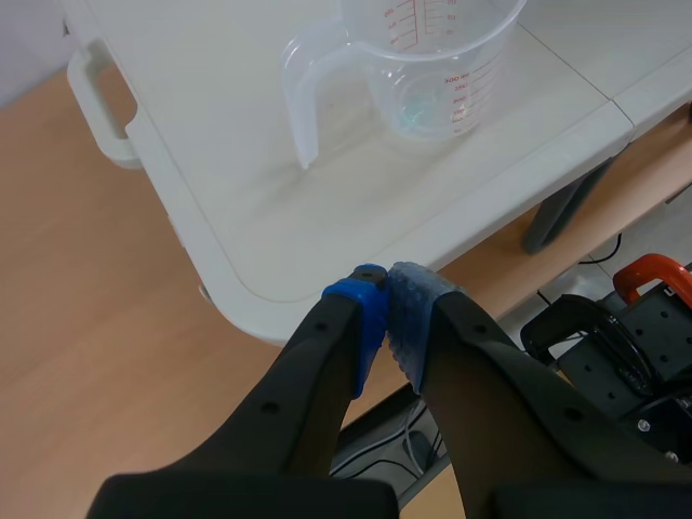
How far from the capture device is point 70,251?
567 mm

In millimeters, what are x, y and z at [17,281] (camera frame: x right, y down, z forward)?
(-443, 19, 561)

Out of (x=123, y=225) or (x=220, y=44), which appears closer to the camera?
(x=220, y=44)

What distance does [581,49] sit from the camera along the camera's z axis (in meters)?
0.27

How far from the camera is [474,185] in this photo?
258 mm

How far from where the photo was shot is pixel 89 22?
354 mm

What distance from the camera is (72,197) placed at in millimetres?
595

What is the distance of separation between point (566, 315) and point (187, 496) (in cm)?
46.9

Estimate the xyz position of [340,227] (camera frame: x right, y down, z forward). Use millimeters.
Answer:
(-6, -25, 263)

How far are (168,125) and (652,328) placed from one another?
1.510 feet

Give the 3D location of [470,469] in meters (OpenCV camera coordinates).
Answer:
(0.025, 0.042, 0.088)

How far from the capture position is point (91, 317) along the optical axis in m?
0.53

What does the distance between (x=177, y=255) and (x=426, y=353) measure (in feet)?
1.62

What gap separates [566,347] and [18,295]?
26.81 inches

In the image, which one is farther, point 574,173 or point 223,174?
point 223,174

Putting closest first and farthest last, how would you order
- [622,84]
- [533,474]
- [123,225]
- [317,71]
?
1. [533,474]
2. [317,71]
3. [622,84]
4. [123,225]

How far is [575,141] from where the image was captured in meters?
0.26

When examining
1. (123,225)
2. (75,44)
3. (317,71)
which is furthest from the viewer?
(123,225)

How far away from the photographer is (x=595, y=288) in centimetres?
112.3

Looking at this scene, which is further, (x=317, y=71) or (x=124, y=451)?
(x=124, y=451)

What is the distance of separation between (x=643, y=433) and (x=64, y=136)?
2.665 feet

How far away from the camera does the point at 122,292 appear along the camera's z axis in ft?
1.75

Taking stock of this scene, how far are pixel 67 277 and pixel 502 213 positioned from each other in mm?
554
